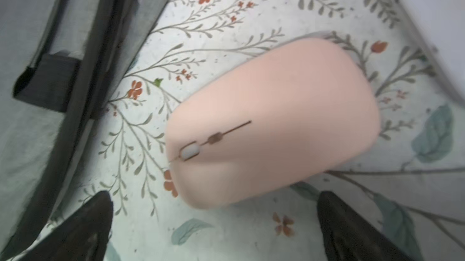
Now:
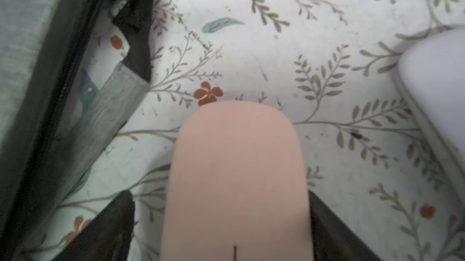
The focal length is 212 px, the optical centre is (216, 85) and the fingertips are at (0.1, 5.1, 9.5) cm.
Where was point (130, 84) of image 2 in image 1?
out of view
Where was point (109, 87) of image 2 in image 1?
[144, 0]
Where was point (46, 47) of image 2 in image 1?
out of view
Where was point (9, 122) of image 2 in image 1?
[94, 14]
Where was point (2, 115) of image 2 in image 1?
[91, 11]
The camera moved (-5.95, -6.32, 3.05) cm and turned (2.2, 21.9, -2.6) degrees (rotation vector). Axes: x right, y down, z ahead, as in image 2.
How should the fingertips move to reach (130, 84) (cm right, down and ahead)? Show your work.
Match in image 1: out of view, so can't triangulate
Depth ≈ 11.1 cm
Right of the camera = (x − centre x) × depth / focal length = (130 − 216) × 11.1 / 212 = -4.5 cm
Down from the camera = (y − centre y) × depth / focal length = (84 − 85) × 11.1 / 212 = -0.1 cm
Offset = (right, down, depth) − fingertips = (-4.5, -0.1, 11.1) − (0.1, 5.1, 9.5) = (-4.6, -5.2, 1.6) cm
Between the fingers? no
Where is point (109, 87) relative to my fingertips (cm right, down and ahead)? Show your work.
Match in image 1: (144, 0)
Lens distortion: small, but non-square pixels can throw off triangulation
Depth ≈ 11.4 cm
Right of the camera = (x − centre x) × depth / focal length = (109 − 216) × 11.4 / 212 = -5.8 cm
Down from the camera = (y − centre y) × depth / focal length = (87 − 85) × 11.4 / 212 = 0.1 cm
Offset = (right, down, depth) − fingertips = (-5.8, 0.1, 11.4) − (0.1, 5.1, 9.5) = (-5.9, -5.0, 1.9) cm
Between the fingers? no
